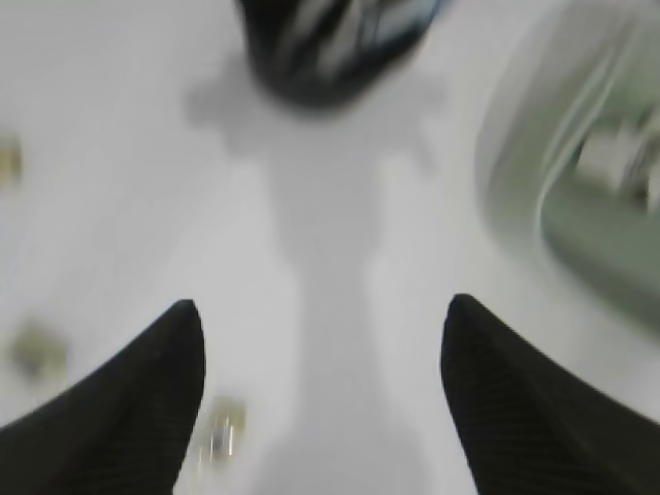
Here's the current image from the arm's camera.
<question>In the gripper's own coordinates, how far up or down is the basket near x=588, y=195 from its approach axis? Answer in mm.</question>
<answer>38 down</answer>
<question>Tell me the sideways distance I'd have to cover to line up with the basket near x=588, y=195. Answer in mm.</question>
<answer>164 to the right</answer>
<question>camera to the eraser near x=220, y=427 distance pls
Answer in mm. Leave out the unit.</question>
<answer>297</answer>
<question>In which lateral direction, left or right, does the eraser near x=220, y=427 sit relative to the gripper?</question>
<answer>left</answer>
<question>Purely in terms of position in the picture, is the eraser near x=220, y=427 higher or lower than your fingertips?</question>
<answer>lower</answer>
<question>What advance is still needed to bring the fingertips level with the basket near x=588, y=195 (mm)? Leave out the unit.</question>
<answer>190</answer>
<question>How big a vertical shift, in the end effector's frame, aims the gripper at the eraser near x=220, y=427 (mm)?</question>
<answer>155 down</answer>
